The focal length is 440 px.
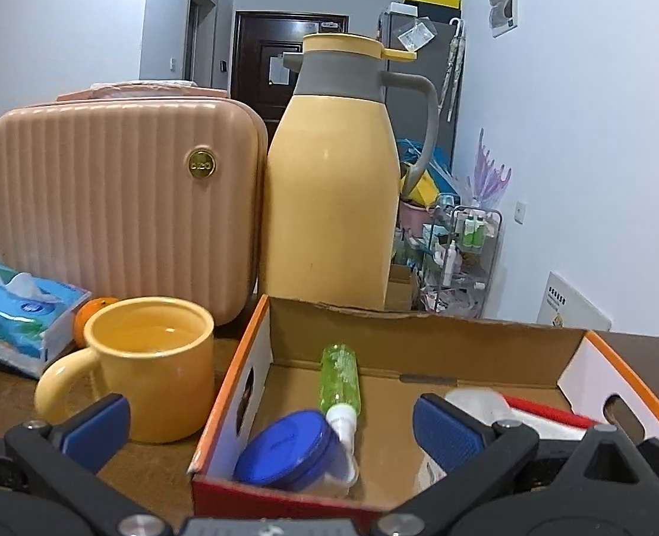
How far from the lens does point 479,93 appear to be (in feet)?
7.64

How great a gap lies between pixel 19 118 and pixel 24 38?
9.154ft

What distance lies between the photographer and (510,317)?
1.77 m

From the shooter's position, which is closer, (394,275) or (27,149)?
(27,149)

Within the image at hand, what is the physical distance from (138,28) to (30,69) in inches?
32.42

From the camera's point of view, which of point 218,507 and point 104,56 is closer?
point 218,507

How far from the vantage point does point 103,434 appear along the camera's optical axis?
10.7 cm

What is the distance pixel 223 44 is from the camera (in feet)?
12.86

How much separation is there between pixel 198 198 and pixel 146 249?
7.5 centimetres

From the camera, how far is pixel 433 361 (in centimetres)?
40.5

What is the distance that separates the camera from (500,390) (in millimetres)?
402

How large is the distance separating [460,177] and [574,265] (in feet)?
4.75

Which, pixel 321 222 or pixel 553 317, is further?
pixel 553 317

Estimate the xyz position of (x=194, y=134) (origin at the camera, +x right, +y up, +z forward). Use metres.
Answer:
(-0.118, 0.121, 0.374)

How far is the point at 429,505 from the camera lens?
66 millimetres

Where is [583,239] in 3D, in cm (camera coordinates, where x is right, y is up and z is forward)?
(82.5, 9.9, 126.6)

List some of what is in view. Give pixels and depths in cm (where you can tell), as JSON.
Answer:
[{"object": "blue-lidded jar", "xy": [289, 450], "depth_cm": 24.4}, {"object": "open cardboard box", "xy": [430, 334], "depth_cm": 39.6}, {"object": "green spray bottle", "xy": [339, 378], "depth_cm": 34.2}, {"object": "tissue pack", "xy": [8, 317], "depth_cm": 30.1}, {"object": "orange", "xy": [93, 309]}, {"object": "yellow mug", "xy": [148, 364], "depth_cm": 26.0}]

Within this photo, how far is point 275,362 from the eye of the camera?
1.327 feet
